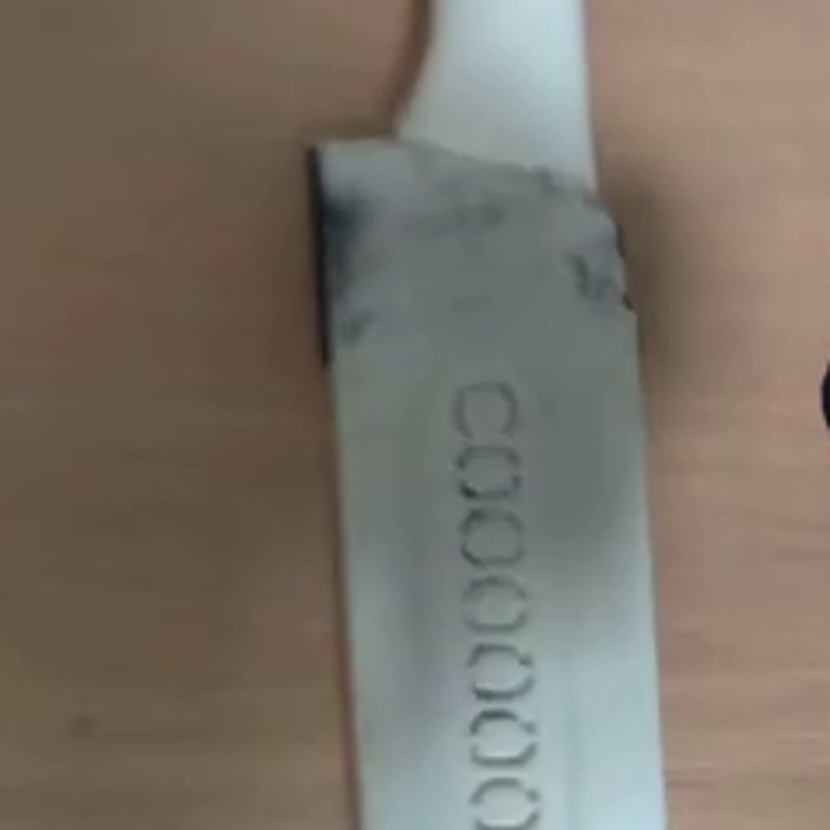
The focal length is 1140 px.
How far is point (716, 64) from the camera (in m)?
0.20
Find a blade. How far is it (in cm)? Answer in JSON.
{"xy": [474, 271], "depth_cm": 17.2}
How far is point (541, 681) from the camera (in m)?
0.17
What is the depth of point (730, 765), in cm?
17.5
